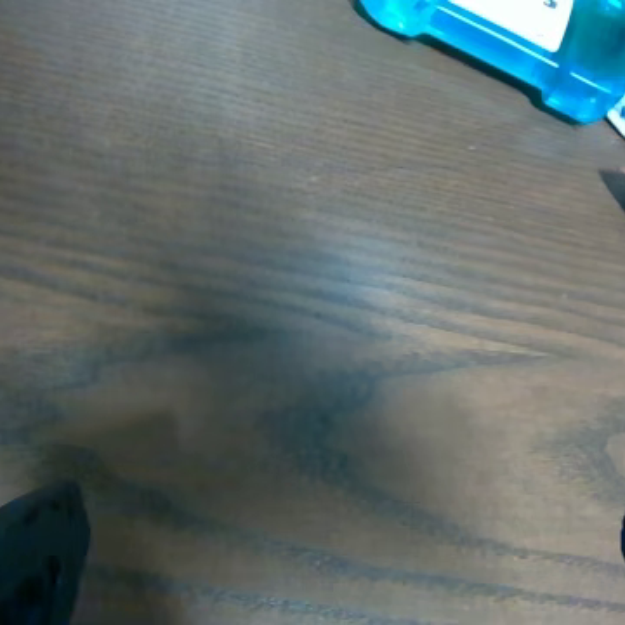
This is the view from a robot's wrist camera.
how far do the fingers have to go forward to get to the translucent blue plastic bottle
The translucent blue plastic bottle is 21.3 centimetres ahead.

According to the camera on the gripper, do we move up or down to point at the translucent blue plastic bottle?
Needs to go up.

Relative to the gripper, how far over to the left or right is the translucent blue plastic bottle?
9.6 centimetres to the right, approximately.

